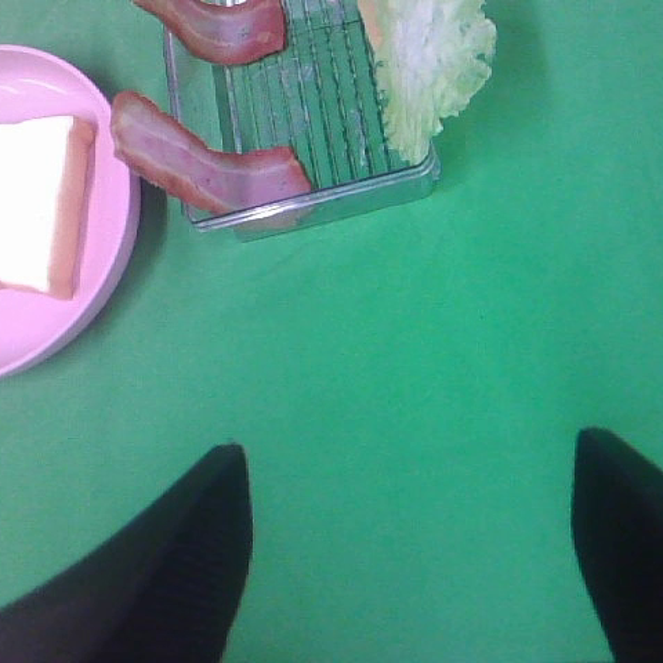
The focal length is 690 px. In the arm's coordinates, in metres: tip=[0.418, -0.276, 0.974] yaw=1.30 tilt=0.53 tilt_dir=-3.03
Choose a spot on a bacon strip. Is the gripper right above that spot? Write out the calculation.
Bacon strip: at (220, 183)
Where the gripper would land: (483, 423)
Offset right in the picture ~ -0.145 m
Offset up in the picture ~ 0.132 m
Picture right, in the arm's axes = (cos(yaw), sin(yaw)) = (cos(1.30), sin(1.30)) = (0.267, 0.964)
Picture up, in the arm's axes = (-sin(yaw), cos(yaw)) = (-0.964, 0.267)
Move = offset right * picture right + offset up * picture up = -0.145 * (0.267, 0.964) + 0.132 * (-0.964, 0.267) = (-0.166, -0.105) m
New position = tip + move = (0.418, -0.276) + (-0.166, -0.105) = (0.252, -0.381) m
Distance to move = sqrt((-0.166)**2 + (-0.105)**2) = 0.196 m
Lined up (within 0.02 m)? 0.196 >= 0.02, so no
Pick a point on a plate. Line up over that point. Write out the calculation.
Plate: at (10, 330)
Where the gripper would land: (483, 423)
Offset right in the picture ~ -0.272 m
Offset up in the picture ~ 0.050 m
Picture right, in the arm's axes = (cos(yaw), sin(yaw)) = (cos(1.30), sin(1.30)) = (0.267, 0.964)
Picture up, in the arm's axes = (-sin(yaw), cos(yaw)) = (-0.964, 0.267)
Move = offset right * picture right + offset up * picture up = -0.272 * (0.267, 0.964) + 0.050 * (-0.964, 0.267) = (-0.121, -0.249) m
New position = tip + move = (0.418, -0.276) + (-0.121, -0.249) = (0.297, -0.525) m
Distance to move = sqrt((-0.121)**2 + (-0.249)**2) = 0.277 m
Already lined up (within 0.02 m)? 0.277 >= 0.02, so no
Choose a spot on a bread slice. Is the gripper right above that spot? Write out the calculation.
Bread slice: at (22, 171)
Where the gripper would land: (483, 423)
Offset right in the picture ~ -0.263 m
Offset up in the picture ~ 0.142 m
Picture right, in the arm's axes = (cos(yaw), sin(yaw)) = (cos(1.30), sin(1.30)) = (0.267, 0.964)
Picture up, in the arm's axes = (-sin(yaw), cos(yaw)) = (-0.964, 0.267)
Move = offset right * picture right + offset up * picture up = -0.263 * (0.267, 0.964) + 0.142 * (-0.964, 0.267) = (-0.207, -0.216) m
New position = tip + move = (0.418, -0.276) + (-0.207, -0.216) = (0.211, -0.492) m
Distance to move = sqrt((-0.207)**2 + (-0.216)**2) = 0.299 m
Lined up (within 0.02 m)? 0.299 >= 0.02, so no
